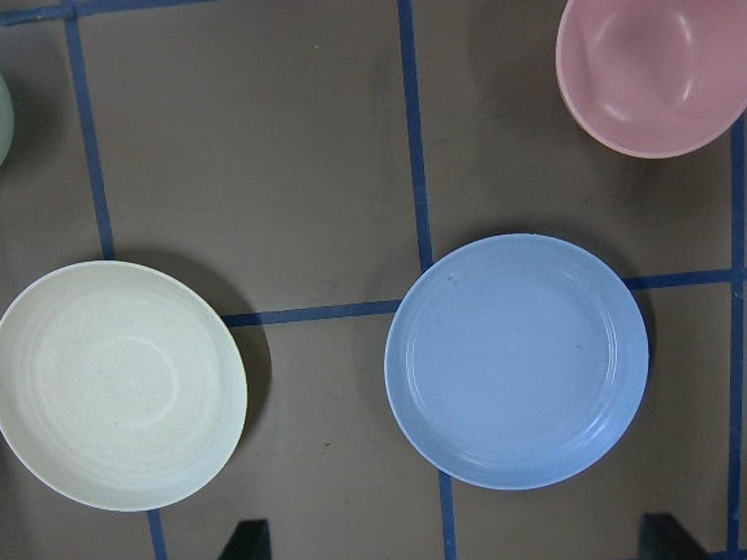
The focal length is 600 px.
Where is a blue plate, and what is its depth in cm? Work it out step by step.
Pixel: (517, 364)
Opposite edges: (385, 362), (647, 362)
Apparent size = 647 - 385 = 262 px
Physical size: about 20.1 cm
Distance = focal length * physical size / apparent size = 600 * 20.1 / 262 = 46.0 cm
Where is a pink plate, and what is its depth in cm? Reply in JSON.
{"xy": [656, 74], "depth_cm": 43.8}
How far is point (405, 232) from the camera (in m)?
0.47
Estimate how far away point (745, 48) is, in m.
0.40
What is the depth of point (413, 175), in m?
0.46
